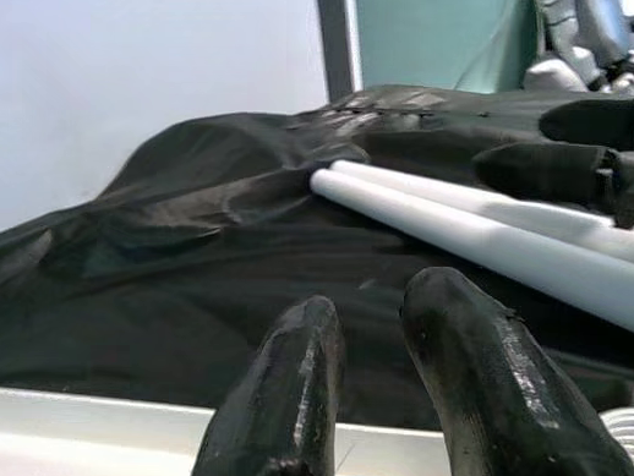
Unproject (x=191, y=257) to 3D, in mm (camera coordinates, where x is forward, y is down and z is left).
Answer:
(375, 15, 94)

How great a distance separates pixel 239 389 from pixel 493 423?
35 mm

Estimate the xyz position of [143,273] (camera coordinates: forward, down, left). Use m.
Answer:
(0.360, 0.026, 0.125)

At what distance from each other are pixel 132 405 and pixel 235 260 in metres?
0.149

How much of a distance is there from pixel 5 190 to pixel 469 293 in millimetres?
571

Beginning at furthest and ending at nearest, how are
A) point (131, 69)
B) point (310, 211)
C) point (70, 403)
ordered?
point (131, 69), point (310, 211), point (70, 403)

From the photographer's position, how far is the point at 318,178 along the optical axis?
1.457ft

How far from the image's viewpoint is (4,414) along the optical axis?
0.834 feet

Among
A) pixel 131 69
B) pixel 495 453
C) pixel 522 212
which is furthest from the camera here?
pixel 131 69

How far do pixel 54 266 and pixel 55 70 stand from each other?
271mm

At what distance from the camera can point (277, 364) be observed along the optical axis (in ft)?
0.235

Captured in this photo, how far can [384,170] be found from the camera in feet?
1.378

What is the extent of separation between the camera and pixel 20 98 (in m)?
0.519

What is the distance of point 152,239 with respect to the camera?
388 mm

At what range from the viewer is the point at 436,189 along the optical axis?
1.221 feet

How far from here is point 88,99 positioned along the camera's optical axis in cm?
56.8

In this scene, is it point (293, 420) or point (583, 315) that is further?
point (583, 315)

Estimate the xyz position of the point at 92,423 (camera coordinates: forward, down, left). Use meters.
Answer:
(0.245, 0.092, 0.111)

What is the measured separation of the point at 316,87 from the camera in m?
0.844

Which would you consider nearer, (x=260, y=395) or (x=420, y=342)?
(x=260, y=395)

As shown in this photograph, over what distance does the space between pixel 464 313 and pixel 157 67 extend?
0.626 meters

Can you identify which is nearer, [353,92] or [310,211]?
[310,211]

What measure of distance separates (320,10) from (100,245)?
1.964ft
